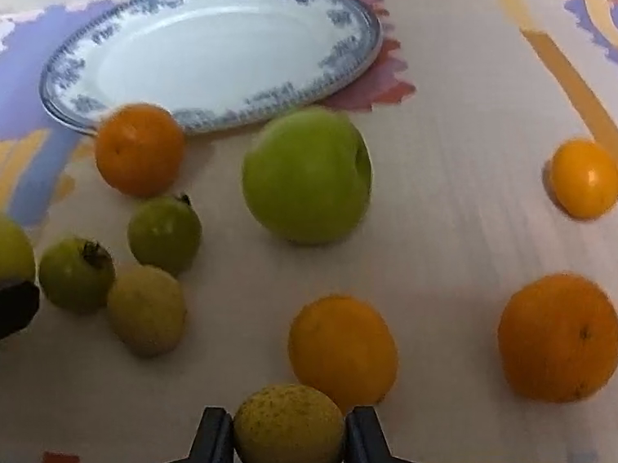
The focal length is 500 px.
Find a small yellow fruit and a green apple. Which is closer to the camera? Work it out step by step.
Small yellow fruit: at (287, 425), depth ≈ 10.6 cm
Green apple: at (305, 175), depth ≈ 16.4 cm
Comparison: 10.6 < 16.4
Closer: small yellow fruit
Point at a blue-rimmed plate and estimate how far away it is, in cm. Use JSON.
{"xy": [224, 54], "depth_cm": 29.1}
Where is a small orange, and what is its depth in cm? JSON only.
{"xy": [559, 330], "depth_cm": 12.8}
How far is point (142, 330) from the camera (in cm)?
15.8
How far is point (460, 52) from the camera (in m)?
0.283
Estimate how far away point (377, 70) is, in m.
0.271
